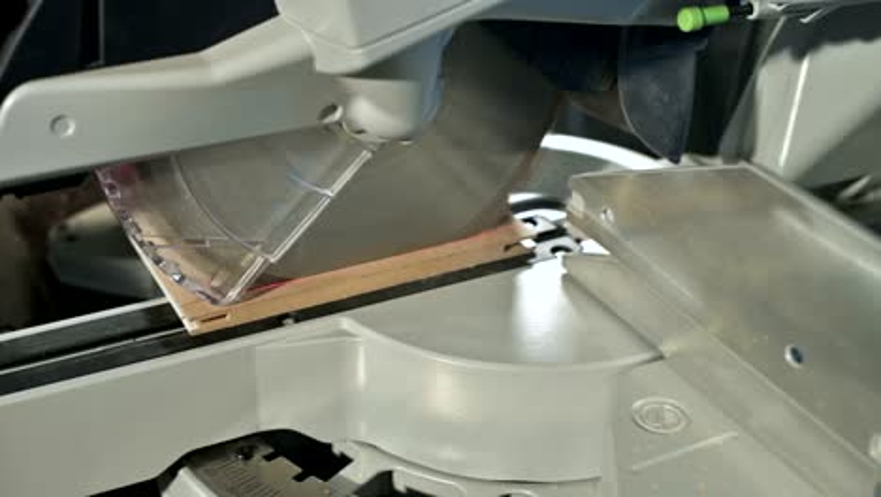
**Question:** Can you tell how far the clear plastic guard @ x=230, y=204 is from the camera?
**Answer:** Close to 49.3 inches.

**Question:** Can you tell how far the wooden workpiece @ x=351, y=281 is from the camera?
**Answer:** Close to 51.4 inches.

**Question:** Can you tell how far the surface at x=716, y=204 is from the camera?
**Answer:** Close to 51.2 inches.

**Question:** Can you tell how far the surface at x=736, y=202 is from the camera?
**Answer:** Close to 51.2 inches.

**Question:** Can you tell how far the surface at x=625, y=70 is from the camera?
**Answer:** Close to 48.7 inches.

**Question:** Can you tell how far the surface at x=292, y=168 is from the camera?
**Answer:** Close to 48.9 inches.

